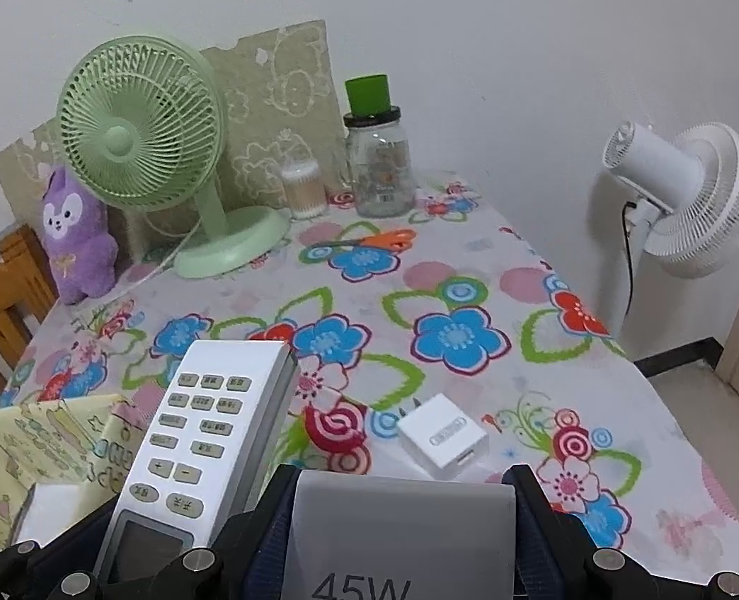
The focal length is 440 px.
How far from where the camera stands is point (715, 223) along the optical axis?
47.8 cm

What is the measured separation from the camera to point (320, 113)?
24.34 inches

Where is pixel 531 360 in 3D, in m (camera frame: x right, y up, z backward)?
(0.125, -0.045, -0.319)

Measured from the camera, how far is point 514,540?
0.087 m

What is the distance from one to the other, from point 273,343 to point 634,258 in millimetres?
706

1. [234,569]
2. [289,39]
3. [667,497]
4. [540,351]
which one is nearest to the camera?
[234,569]

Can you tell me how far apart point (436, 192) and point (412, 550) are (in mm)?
582

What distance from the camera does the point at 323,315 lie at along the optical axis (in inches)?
16.31

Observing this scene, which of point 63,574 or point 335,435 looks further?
point 335,435

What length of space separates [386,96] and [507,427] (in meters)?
0.410

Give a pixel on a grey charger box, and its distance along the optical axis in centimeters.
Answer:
[400,567], 8.7 centimeters

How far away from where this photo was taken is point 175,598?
2.31 inches

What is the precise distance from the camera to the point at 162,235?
26.43 inches

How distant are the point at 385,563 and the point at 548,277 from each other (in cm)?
37.3

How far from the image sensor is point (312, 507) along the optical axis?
0.098 metres

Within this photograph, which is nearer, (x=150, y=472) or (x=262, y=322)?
(x=150, y=472)

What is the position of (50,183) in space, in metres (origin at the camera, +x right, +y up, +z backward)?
(-0.505, 0.205, -0.540)

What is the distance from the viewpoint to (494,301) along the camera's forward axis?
38.7 cm

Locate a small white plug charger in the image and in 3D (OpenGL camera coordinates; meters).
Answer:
(443, 439), at (0.044, -0.083, -0.247)
